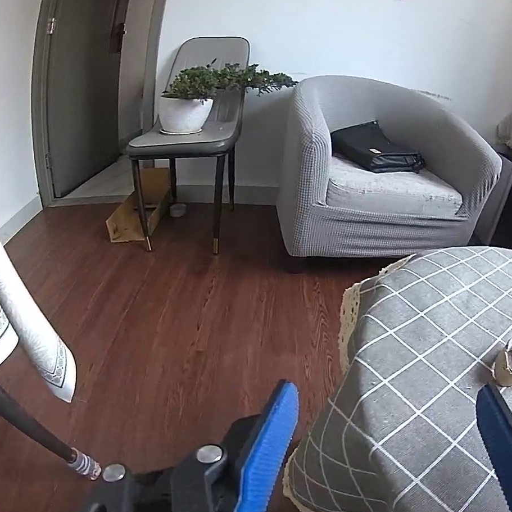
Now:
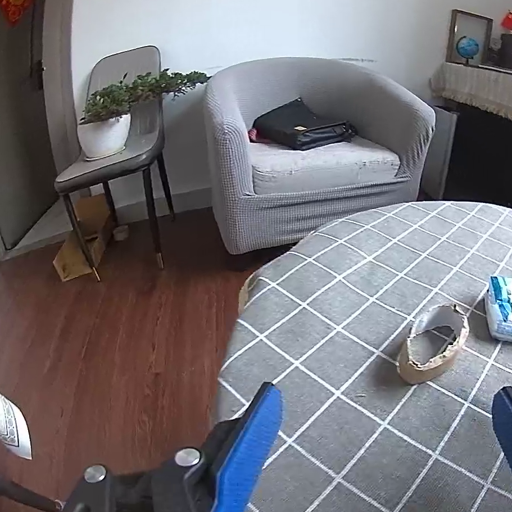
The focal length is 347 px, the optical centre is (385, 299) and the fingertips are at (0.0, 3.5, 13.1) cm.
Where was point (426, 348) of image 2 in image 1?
out of view
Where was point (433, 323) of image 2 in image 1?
out of view
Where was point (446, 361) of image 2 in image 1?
out of view
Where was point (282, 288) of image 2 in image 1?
[403, 297]
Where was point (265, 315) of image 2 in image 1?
[392, 316]
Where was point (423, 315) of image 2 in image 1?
[510, 338]
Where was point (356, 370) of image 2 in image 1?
[463, 369]
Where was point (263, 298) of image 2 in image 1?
[388, 302]
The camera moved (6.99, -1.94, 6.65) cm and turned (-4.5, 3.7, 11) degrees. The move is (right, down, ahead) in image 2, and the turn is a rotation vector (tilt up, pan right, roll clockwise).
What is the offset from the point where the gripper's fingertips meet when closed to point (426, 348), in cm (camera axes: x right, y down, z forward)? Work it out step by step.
Match in image 1: out of view, so can't triangulate
Estimated depth ≈ 22.3 cm
Right of the camera = (x - centre x) × depth / focal length = (426 - 385) × 22.3 / 347 = 2.6 cm
Down from the camera = (y - centre y) × depth / focal length = (348 - 299) × 22.3 / 347 = 3.1 cm
Offset = (right, down, depth) - fingertips = (2.6, 3.1, 22.3) - (0.0, 3.5, 13.1) = (2.6, -0.4, 9.2) cm
Is that point where the fingertips would close? no
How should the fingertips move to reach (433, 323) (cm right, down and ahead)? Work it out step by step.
Match in image 1: out of view, so can't triangulate
Estimated depth ≈ 23.3 cm
Right of the camera = (x - centre x) × depth / focal length = (433 - 385) × 23.3 / 347 = 3.2 cm
Down from the camera = (y - centre y) × depth / focal length = (323 - 299) × 23.3 / 347 = 1.6 cm
Offset = (right, down, depth) - fingertips = (3.2, 1.6, 23.3) - (0.0, 3.5, 13.1) = (3.2, -1.9, 10.2) cm
Is that point where the fingertips would close? no
